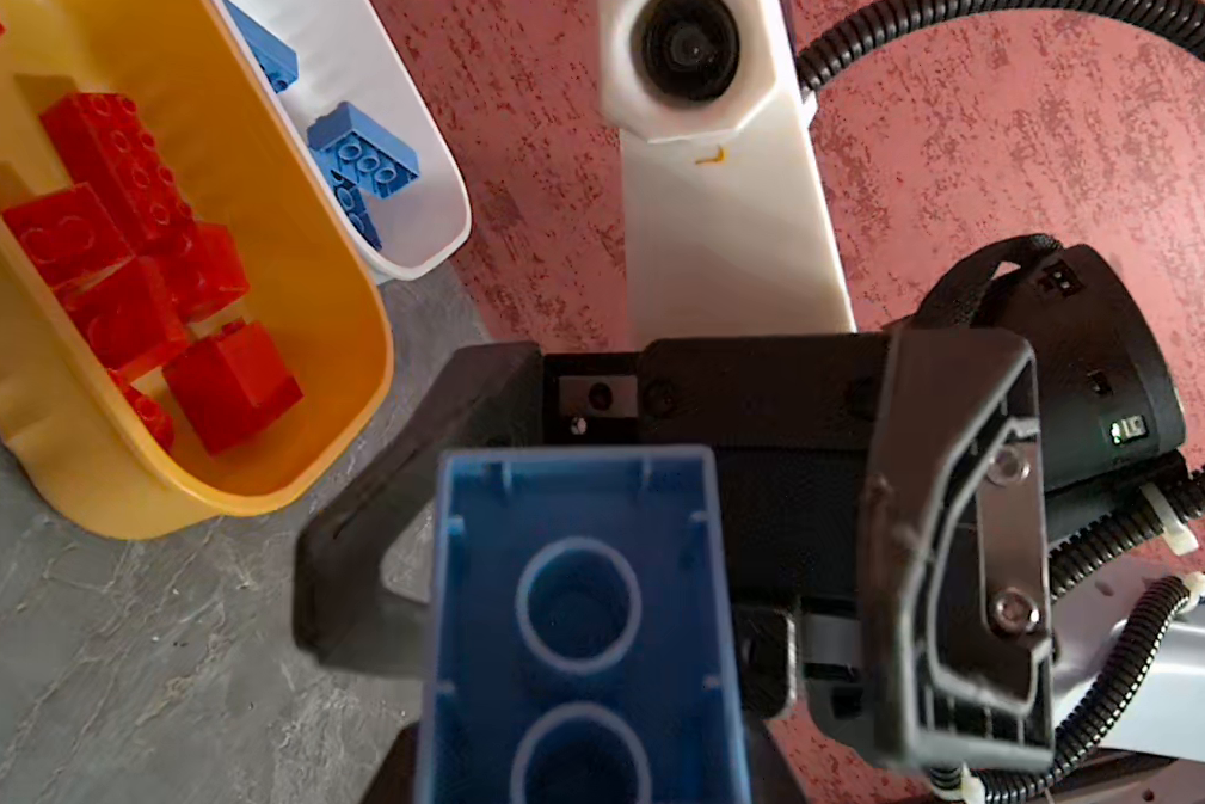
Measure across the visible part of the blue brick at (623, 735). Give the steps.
Physical span ≈ 2.9 cm
Edges: (422, 741), (743, 733)
Apparent span = sqrt((743 - 422)^2 + (741 - 733)^2) = 321 px
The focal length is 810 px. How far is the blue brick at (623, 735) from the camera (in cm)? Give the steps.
Depth = focal length * physical span / apparent span = 810 * 2.9 / 321 = 7.3 cm
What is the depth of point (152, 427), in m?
0.303
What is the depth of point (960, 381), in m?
0.125
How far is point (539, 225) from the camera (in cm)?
69.1
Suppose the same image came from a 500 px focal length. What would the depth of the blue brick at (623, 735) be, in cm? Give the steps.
Depth = focal length * physical span / apparent span = 500 * 2.9 / 321 = 4.5 cm
